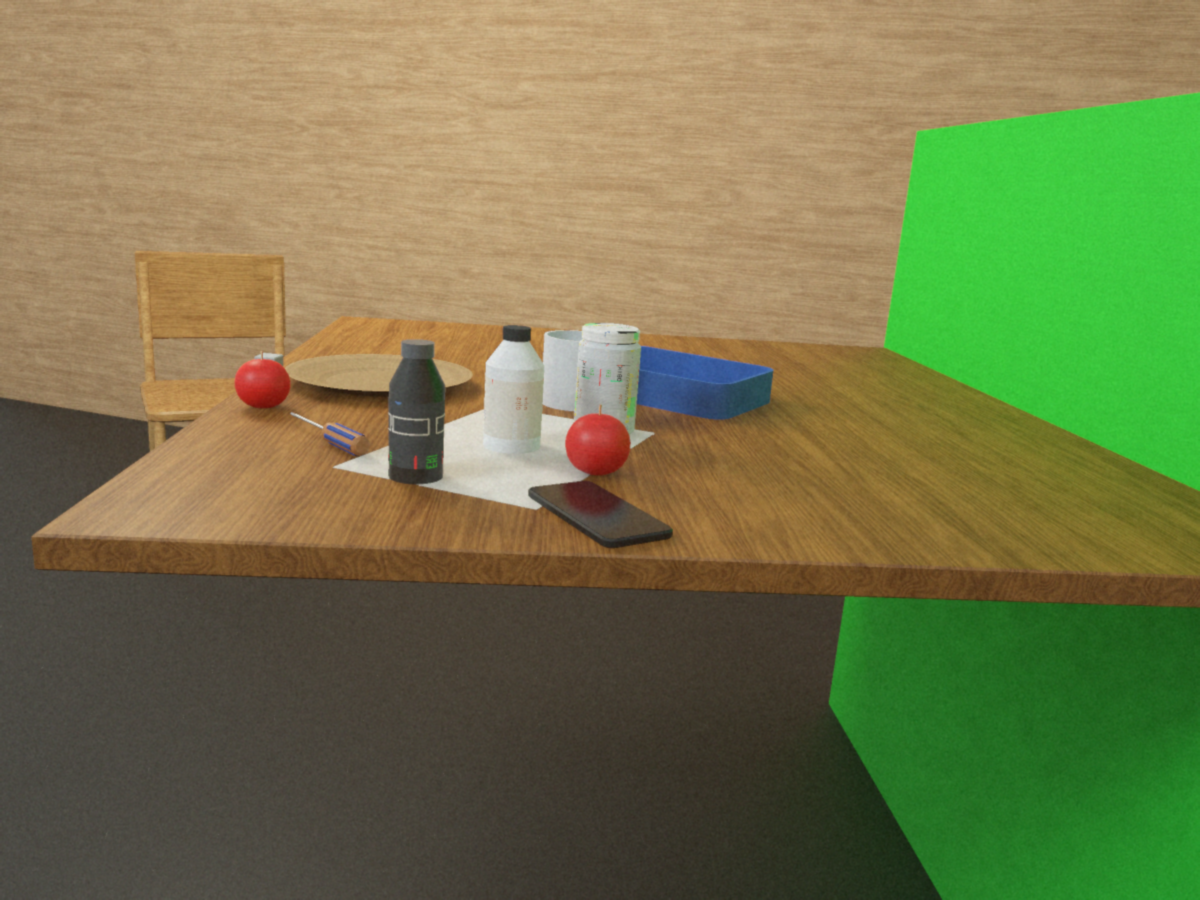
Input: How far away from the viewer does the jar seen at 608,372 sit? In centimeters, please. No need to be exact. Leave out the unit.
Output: 103
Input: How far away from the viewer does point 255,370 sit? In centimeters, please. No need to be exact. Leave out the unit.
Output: 106
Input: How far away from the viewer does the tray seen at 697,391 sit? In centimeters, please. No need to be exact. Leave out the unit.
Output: 119
